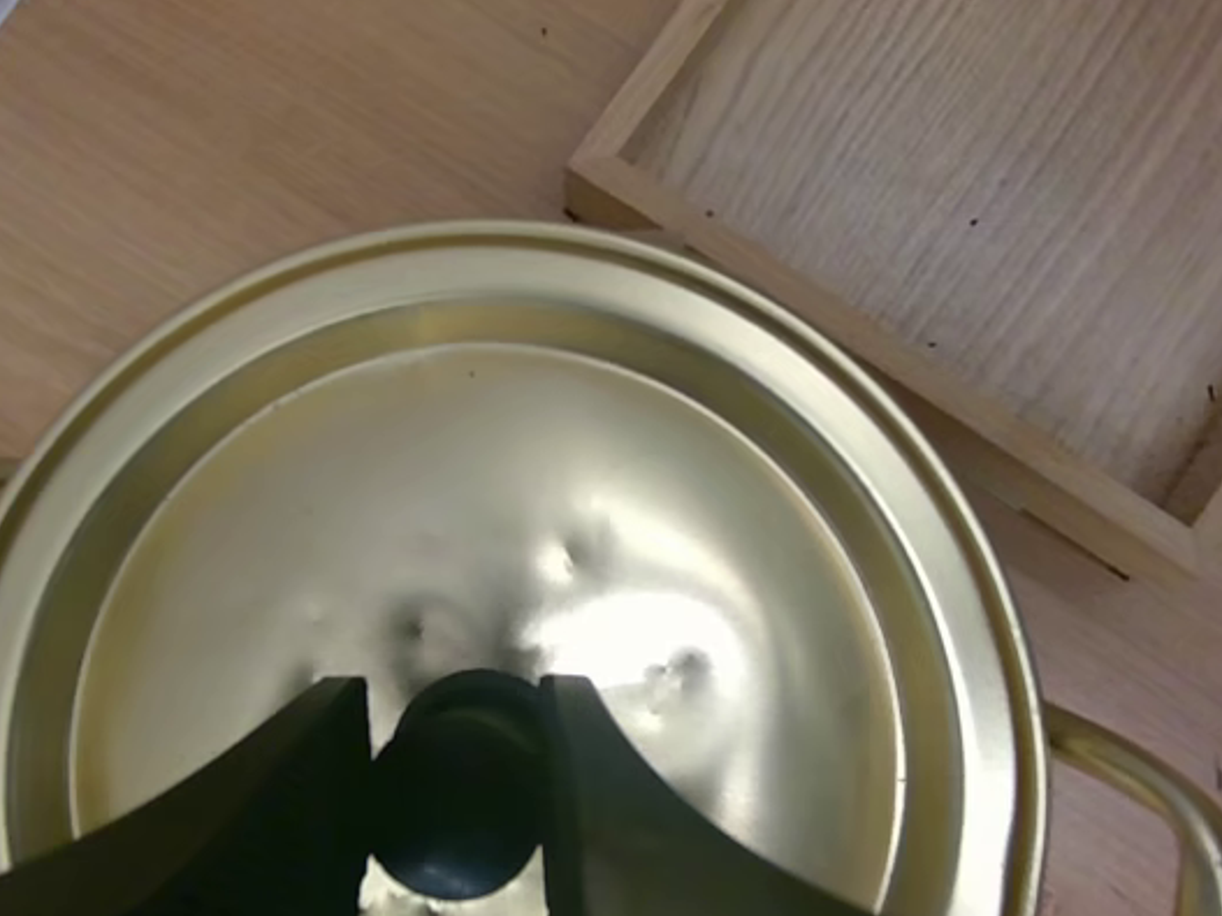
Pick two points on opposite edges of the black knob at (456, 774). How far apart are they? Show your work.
Physical size ≈ 3.0 cm
Edges: (456, 673), (456, 900)
Apparent size = 900 − 673 = 227 px
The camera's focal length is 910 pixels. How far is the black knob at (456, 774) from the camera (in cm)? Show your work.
Distance = focal length × physical size ÷ apparent size = 910 × 3.0 ÷ 227 = 12.0 cm
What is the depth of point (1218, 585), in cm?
20.9
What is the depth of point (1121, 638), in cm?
20.9
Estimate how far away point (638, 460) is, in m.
0.14
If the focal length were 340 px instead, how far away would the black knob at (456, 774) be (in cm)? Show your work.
Distance = focal length × physical size ÷ apparent size = 340 × 3.0 ÷ 227 = 4.5 cm
